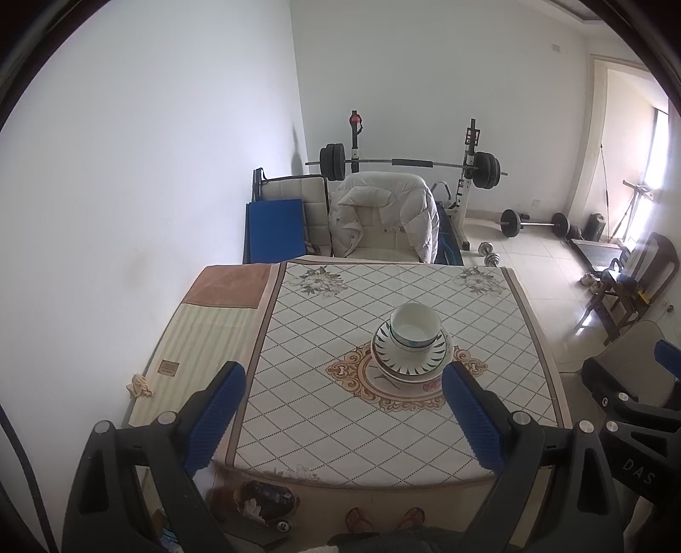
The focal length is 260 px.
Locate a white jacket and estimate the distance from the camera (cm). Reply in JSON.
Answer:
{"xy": [383, 217], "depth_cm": 131.0}

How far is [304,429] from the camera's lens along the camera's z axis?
20.00 inches

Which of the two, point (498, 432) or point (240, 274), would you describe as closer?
point (498, 432)

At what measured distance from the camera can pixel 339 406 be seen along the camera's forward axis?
543mm

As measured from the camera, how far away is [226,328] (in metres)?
0.722

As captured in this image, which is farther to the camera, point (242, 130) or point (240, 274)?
point (242, 130)

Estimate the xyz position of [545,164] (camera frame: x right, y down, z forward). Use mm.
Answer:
(2114, -1293, 1856)

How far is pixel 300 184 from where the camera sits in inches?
51.36

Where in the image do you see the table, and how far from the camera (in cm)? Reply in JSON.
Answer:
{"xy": [324, 417], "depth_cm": 52.5}

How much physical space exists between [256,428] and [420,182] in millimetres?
1231

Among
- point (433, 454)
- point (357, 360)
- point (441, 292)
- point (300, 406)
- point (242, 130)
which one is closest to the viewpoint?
point (433, 454)

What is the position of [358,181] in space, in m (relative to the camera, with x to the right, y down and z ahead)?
(0.080, -0.545, 1.232)

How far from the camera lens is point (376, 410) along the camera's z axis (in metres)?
0.530

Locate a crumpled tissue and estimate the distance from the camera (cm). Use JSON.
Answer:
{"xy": [139, 385], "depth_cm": 54.3}

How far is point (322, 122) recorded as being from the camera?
6.557 feet

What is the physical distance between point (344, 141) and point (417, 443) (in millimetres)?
2348

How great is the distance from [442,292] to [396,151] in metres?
1.859

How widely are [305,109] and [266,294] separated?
6.475ft

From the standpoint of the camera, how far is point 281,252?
1290mm

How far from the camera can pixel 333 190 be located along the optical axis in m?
1.382
